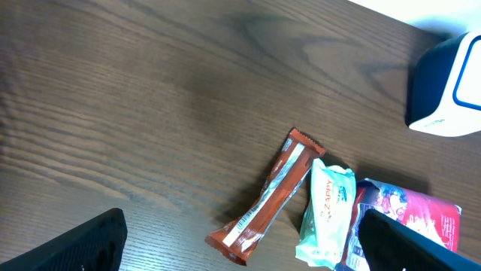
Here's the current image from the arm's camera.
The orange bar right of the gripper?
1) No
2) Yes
2)
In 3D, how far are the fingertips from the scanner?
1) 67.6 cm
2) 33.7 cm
2)
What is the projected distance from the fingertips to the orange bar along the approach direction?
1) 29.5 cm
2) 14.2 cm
2)
